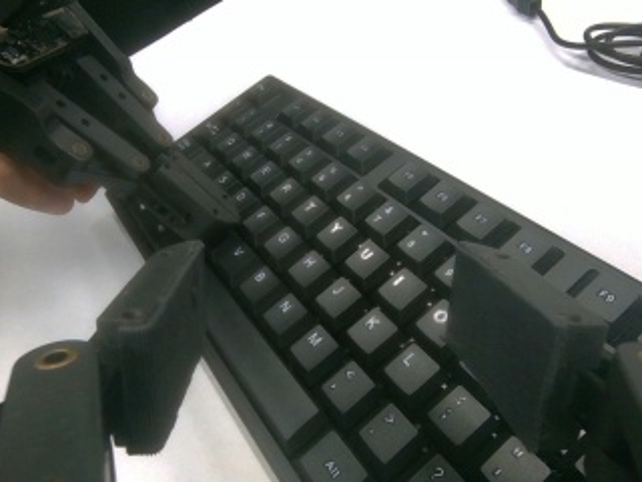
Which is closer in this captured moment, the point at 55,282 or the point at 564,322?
the point at 564,322

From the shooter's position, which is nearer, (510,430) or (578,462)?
(578,462)

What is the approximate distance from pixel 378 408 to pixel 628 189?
14.3 cm

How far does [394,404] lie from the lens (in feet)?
0.466

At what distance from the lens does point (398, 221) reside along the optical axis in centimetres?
17.9

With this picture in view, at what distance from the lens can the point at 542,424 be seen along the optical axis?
0.244ft

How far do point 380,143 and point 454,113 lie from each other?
6.2 cm

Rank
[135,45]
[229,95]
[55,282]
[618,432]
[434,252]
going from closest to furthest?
[618,432] → [434,252] → [55,282] → [229,95] → [135,45]

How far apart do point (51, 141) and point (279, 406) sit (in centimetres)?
12.1

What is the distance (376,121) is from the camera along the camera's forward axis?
0.257 metres

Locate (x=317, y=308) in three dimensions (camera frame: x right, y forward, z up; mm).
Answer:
(-1, 168, -26)

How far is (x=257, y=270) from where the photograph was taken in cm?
18.3

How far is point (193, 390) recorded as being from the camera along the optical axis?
178 mm

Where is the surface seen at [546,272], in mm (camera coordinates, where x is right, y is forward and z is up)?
(78, 156, -11)

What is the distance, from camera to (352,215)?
189mm

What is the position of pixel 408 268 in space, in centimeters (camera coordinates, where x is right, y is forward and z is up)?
(3.3, 17.1, -1.0)

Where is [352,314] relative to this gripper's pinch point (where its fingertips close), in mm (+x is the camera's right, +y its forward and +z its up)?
(11, 49, -20)

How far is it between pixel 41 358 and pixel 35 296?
0.207m

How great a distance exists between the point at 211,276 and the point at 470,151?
0.465 feet

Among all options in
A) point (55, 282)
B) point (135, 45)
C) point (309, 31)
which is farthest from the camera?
point (135, 45)

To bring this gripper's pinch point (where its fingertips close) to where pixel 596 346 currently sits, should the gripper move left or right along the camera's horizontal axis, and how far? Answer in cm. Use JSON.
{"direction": "right", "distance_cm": 4.3}

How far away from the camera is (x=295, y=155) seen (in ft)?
0.717

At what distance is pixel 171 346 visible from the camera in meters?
0.075

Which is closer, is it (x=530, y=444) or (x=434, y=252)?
(x=530, y=444)

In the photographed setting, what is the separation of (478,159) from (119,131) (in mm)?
170

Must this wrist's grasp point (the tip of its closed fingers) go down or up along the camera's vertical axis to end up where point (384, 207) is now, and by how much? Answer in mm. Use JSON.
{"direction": "up", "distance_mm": 20}

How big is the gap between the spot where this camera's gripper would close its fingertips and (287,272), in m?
0.068
